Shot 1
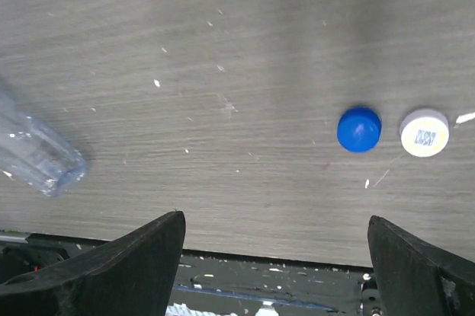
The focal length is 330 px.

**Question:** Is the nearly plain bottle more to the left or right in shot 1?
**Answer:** left

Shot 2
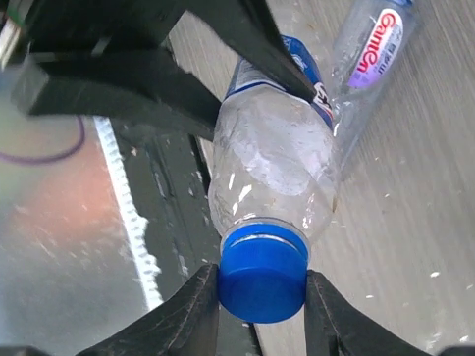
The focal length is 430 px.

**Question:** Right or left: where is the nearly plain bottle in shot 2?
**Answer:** right

